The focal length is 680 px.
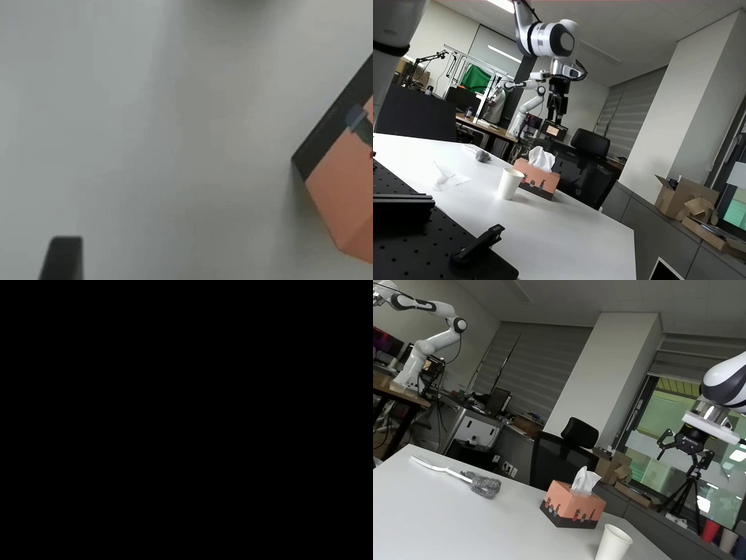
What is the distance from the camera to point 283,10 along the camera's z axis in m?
0.518

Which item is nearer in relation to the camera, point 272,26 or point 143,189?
point 272,26

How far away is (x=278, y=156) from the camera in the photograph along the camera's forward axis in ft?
1.936

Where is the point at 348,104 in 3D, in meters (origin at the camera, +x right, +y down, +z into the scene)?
(0.128, -0.027, 0.549)

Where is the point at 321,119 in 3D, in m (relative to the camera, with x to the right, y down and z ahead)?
(0.112, -0.016, 0.574)

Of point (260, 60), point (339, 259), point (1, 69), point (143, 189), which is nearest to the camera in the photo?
point (1, 69)

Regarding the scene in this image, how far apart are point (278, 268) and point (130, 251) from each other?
0.495 ft

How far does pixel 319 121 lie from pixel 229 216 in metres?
0.119

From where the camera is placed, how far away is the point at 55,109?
52.9 cm

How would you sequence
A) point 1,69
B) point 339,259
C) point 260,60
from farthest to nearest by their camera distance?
point 339,259 → point 260,60 → point 1,69

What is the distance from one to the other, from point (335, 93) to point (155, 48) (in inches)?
6.14

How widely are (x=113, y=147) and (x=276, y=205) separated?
0.542ft

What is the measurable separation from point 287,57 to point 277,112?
5.0 cm

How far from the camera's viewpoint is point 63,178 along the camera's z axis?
0.565 metres

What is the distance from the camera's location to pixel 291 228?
640 mm

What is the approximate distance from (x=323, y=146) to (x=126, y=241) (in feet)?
0.641

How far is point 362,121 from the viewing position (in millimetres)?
523

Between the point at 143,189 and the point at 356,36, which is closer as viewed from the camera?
the point at 356,36

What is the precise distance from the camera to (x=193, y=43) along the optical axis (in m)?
0.520

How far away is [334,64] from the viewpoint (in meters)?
0.551

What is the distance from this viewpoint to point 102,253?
2.023 ft

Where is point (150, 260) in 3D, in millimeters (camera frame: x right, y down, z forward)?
(-34, 114, 631)

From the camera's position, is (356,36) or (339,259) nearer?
(356,36)
